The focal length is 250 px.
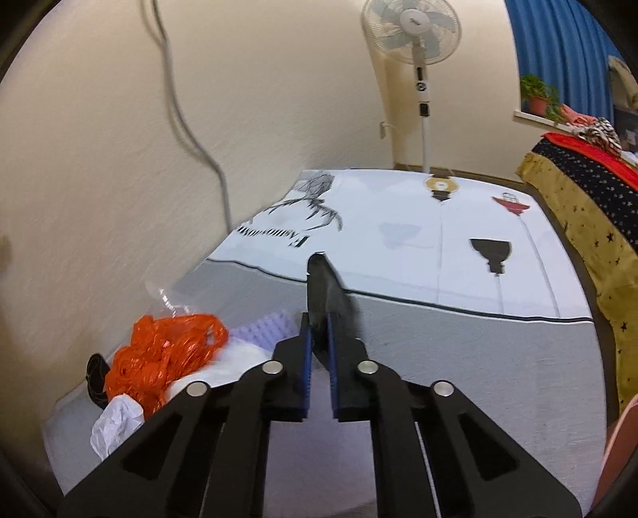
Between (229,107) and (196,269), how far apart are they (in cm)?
24.1

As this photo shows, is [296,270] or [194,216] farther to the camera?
[194,216]

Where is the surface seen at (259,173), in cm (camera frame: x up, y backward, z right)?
(15.1, -39.1, -10.1)

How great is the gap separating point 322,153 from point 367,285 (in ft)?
1.497

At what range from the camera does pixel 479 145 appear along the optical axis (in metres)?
1.049

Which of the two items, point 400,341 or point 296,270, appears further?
point 296,270

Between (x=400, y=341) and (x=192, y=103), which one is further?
(x=192, y=103)

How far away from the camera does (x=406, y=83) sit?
1.022m

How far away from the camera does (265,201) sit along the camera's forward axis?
418 millimetres

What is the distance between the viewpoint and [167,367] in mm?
134

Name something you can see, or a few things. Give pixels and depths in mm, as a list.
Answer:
- black packet [325,287]: 132 mm

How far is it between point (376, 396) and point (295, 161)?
485mm

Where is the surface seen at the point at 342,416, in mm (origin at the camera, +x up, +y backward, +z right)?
(-49, -66, 7)

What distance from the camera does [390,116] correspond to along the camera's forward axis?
1165 millimetres

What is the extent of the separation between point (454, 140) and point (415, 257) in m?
1.272

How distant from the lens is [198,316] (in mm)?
171

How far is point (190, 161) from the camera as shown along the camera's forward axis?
266 mm

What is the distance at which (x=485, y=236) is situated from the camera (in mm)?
257
